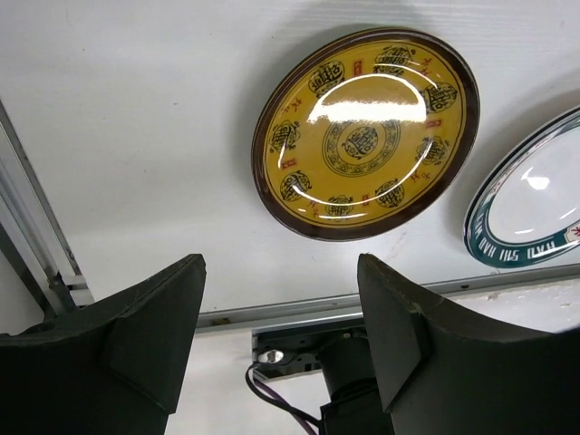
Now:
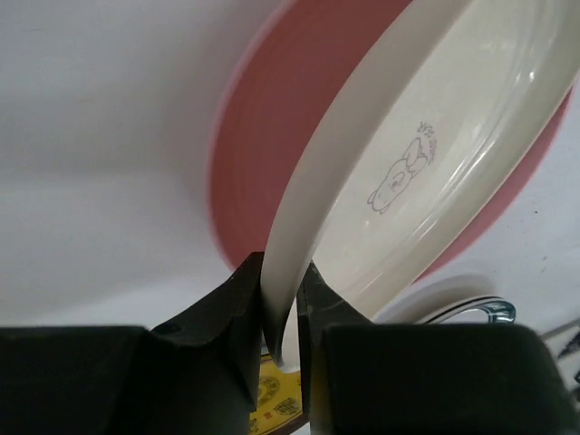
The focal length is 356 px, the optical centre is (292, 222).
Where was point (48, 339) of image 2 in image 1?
on the gripper
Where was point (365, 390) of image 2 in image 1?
on the gripper
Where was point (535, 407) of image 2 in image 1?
on the gripper
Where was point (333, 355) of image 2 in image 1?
on the gripper
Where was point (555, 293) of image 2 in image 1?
out of view
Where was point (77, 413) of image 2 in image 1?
on the gripper
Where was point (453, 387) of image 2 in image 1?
on the gripper
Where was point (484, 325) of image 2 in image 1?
on the gripper
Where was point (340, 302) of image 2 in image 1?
on the gripper
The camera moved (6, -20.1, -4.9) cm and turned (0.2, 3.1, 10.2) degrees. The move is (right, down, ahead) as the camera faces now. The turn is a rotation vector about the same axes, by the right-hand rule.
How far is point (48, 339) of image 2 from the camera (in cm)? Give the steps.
Same point in image 1: it moves with the camera, so can't triangulate
Estimated depth ≈ 3.3 cm
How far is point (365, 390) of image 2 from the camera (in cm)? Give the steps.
Same point in image 1: it moves with the camera, so can't triangulate
Estimated depth ≈ 3.0 cm
